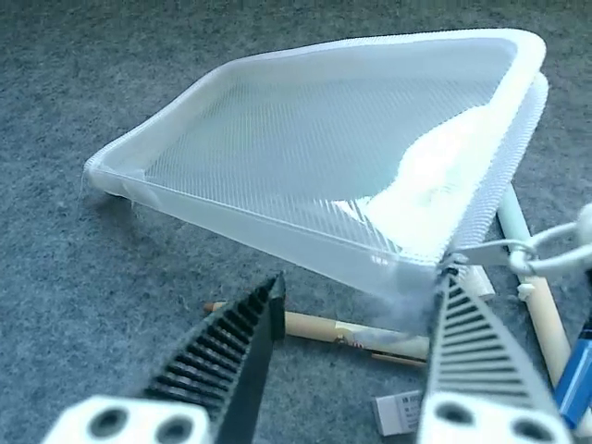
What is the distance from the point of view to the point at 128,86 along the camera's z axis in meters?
0.304

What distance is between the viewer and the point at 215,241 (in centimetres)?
24.1

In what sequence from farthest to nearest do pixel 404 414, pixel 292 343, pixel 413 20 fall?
pixel 413 20, pixel 292 343, pixel 404 414

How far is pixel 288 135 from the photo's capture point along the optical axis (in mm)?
217

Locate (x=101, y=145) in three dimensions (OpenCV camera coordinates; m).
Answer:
(-0.129, -0.051, 0.279)

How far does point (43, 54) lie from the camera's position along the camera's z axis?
12.82 inches

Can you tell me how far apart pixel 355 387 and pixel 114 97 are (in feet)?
0.823

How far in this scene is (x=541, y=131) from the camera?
10.64 inches

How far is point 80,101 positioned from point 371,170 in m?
0.231

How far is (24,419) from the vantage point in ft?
0.653

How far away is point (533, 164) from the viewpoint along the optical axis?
0.258m

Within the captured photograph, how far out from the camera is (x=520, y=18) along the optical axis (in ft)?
1.063

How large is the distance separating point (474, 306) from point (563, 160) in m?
0.198

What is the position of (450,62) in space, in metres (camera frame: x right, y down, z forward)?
(0.072, -0.074, 0.196)

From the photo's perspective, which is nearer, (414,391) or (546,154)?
(414,391)

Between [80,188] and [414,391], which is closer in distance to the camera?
[414,391]

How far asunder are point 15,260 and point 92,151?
8.2cm

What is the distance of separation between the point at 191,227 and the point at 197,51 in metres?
0.152

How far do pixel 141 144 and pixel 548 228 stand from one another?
24.3 cm

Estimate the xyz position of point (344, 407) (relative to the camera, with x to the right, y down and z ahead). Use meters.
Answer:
(0.023, 0.087, 0.197)

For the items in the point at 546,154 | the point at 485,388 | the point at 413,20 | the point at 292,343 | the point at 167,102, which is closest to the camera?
the point at 485,388

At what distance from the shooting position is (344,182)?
0.177m

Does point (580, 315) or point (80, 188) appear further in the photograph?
point (80, 188)
